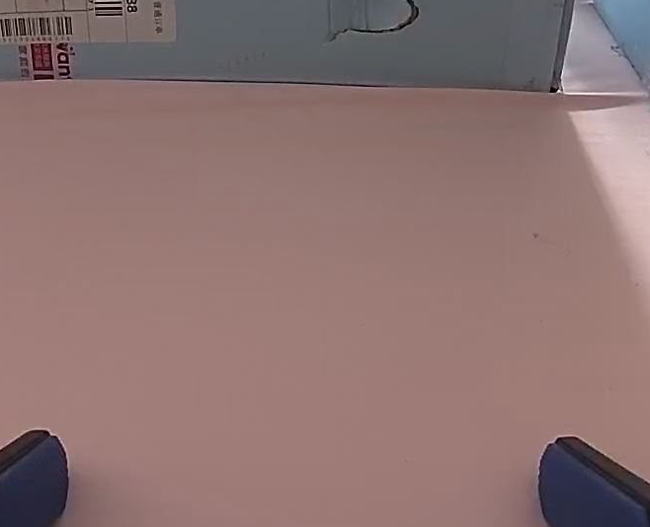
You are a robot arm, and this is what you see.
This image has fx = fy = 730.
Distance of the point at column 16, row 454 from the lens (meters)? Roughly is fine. The depth of the point at column 16, row 454 is 0.11 meters.
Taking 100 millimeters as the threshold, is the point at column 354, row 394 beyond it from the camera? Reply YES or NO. YES
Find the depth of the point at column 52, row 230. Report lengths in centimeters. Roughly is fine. From where the picture was taken, the point at column 52, row 230 is about 22 centimeters away.
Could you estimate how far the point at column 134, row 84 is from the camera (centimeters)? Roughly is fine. The camera sees the point at column 134, row 84 at a depth of 31 centimeters.
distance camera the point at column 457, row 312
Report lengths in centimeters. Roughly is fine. In this image, the depth of the point at column 457, row 312 is roughly 20 centimeters.
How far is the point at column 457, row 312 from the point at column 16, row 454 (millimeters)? The estimated distance from the point at column 16, row 454 to the point at column 457, row 312 is 122 millimeters.
